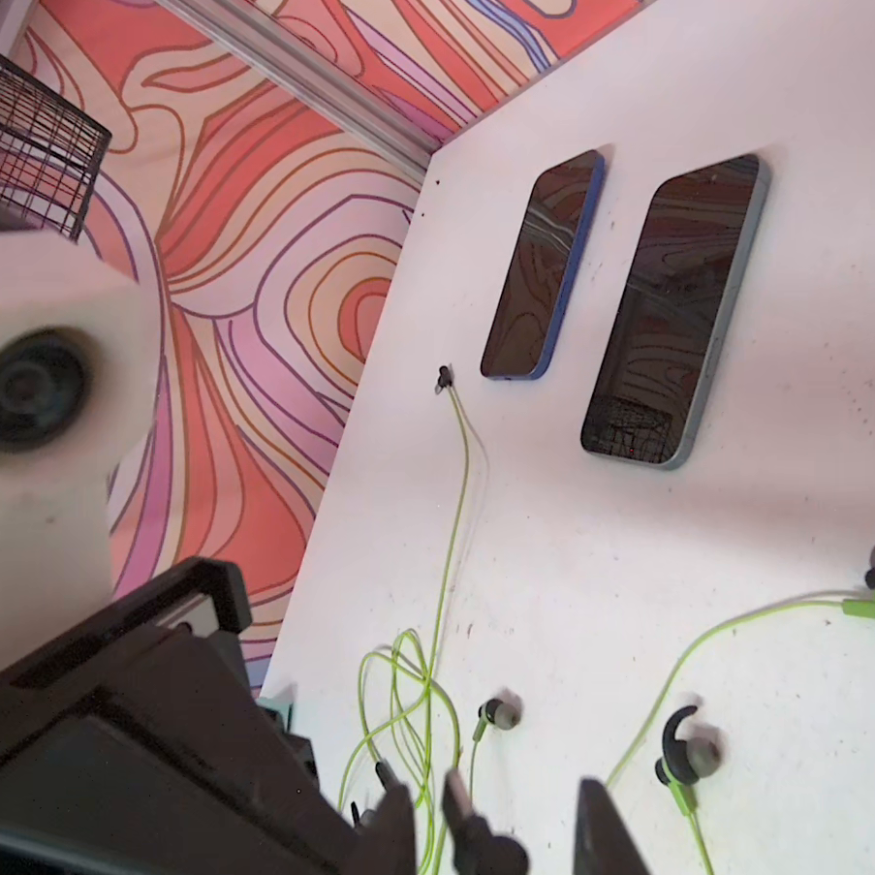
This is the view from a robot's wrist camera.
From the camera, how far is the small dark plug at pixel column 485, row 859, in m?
About 0.093 m.
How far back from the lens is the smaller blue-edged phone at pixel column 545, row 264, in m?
About 0.443 m.
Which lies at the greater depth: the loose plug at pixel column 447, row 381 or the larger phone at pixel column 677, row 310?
The loose plug.
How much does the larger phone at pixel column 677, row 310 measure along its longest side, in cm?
About 15.1 cm.
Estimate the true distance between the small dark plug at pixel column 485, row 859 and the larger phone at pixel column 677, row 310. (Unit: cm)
About 27.9 cm.
